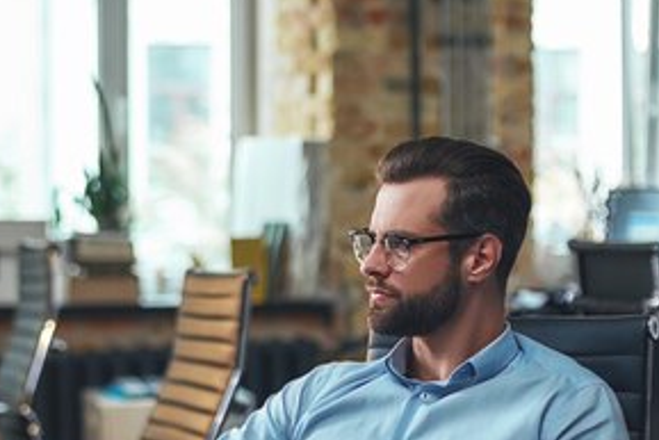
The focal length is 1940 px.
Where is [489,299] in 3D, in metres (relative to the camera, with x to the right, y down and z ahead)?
(0.21, 0.11, 2.58)

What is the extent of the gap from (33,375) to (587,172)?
136 inches

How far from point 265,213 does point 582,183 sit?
1.55 m

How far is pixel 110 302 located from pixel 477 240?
455cm

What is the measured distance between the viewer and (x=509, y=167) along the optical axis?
2616 millimetres

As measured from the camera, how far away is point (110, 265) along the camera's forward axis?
6.98 metres

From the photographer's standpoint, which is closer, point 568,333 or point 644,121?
point 568,333

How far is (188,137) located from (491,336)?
16.9ft

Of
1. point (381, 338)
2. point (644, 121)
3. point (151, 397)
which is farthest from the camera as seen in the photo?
point (644, 121)

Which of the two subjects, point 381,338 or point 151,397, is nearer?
point 381,338

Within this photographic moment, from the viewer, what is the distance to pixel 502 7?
7681 mm

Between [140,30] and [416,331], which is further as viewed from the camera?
[140,30]

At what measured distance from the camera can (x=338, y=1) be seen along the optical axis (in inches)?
287

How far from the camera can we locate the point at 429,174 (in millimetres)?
2576

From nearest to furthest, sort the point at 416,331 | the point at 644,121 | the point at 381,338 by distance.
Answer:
the point at 416,331
the point at 381,338
the point at 644,121

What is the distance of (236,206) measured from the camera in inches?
294

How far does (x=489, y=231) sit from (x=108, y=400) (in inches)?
163

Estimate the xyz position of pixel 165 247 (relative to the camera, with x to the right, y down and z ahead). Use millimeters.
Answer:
(-643, 108, 7613)

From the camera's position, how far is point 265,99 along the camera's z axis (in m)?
7.71

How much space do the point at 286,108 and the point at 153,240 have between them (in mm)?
732

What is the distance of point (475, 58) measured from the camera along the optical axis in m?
7.49

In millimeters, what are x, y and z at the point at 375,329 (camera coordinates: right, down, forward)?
(62, 150, 2643)

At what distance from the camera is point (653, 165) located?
8334mm
